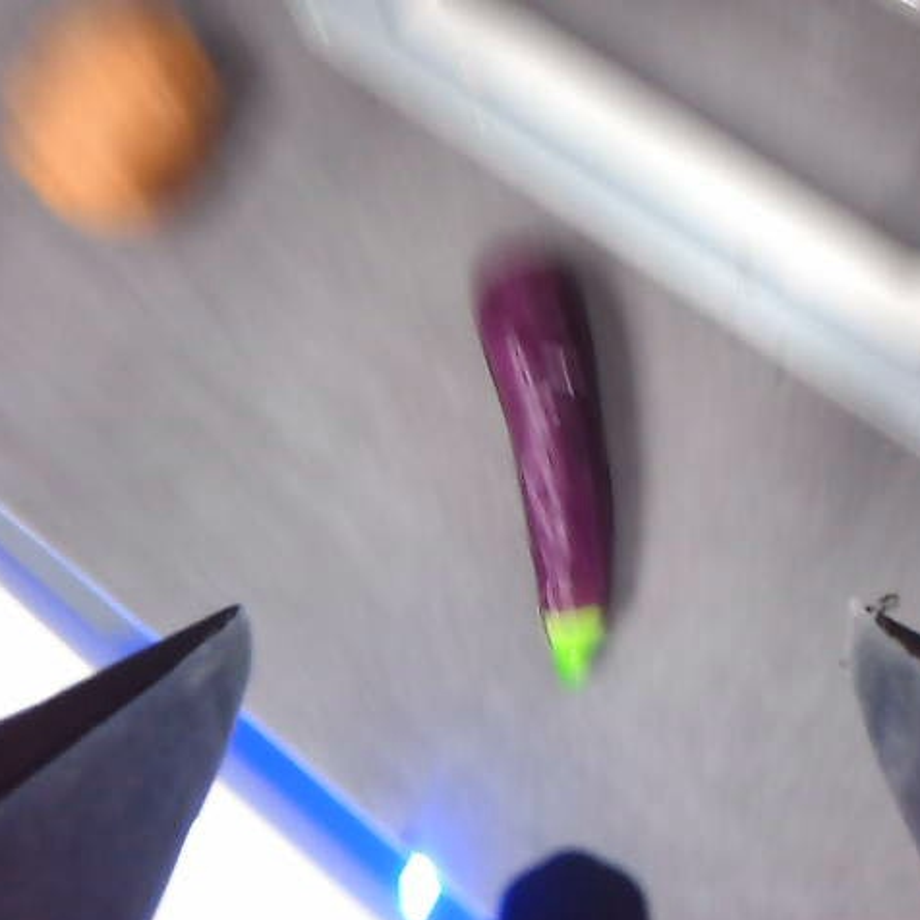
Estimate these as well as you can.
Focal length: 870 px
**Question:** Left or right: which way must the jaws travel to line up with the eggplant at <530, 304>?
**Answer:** left

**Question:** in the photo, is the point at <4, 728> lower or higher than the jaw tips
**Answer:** lower

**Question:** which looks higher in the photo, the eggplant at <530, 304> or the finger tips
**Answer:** the eggplant at <530, 304>

